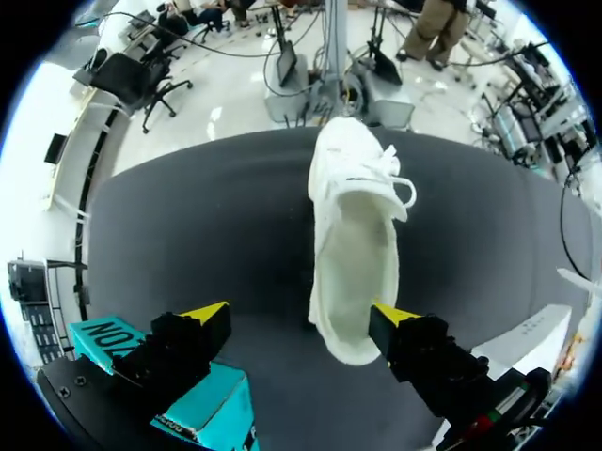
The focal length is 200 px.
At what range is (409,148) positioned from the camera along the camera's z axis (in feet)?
0.877

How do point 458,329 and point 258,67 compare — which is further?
point 258,67

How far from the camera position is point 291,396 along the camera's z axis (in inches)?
9.30

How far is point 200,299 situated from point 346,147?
0.979 feet

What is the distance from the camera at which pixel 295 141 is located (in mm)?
290

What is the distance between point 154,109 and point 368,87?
2.093 meters

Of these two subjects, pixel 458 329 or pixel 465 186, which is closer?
pixel 458 329

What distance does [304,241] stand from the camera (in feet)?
0.877

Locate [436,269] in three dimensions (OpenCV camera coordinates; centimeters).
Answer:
(19.8, 5.7, 23.9)

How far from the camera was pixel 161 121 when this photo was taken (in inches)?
52.77

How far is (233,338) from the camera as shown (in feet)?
0.854

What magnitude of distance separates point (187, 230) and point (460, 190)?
1.509 feet

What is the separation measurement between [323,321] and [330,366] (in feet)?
0.448

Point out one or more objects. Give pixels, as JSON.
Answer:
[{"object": "shoe", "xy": [353, 236]}]

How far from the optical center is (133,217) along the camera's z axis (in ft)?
1.038

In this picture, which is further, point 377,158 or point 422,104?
point 422,104

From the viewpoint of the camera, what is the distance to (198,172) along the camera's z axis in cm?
30.5

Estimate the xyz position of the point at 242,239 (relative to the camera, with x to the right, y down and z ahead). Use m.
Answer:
(-0.086, 0.012, 0.278)
